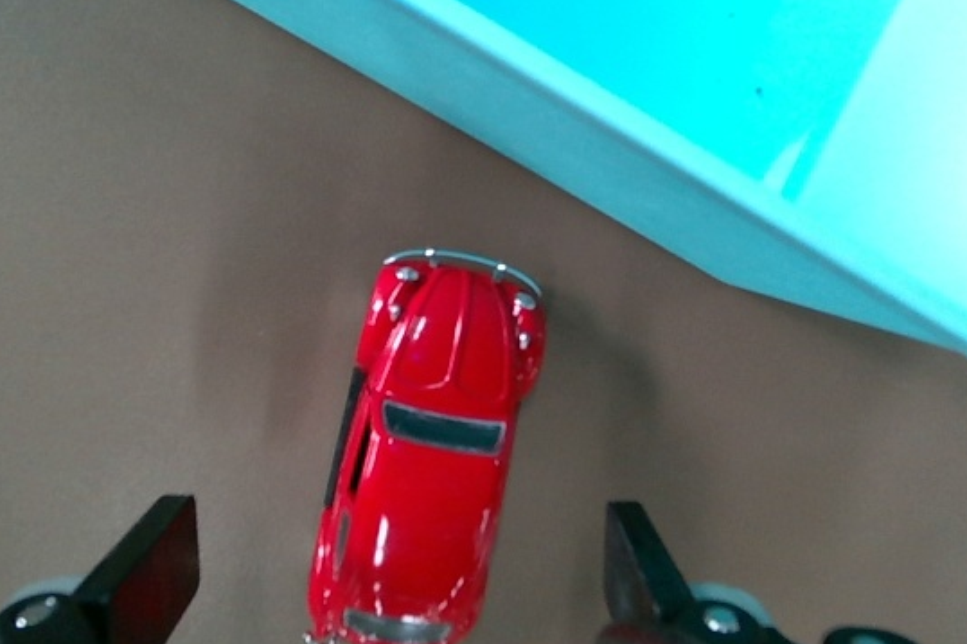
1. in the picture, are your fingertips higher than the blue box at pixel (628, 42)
no
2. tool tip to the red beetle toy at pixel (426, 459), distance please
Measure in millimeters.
37 mm
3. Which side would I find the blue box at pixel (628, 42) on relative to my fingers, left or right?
right
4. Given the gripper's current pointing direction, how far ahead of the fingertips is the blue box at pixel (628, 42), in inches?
1.4 in
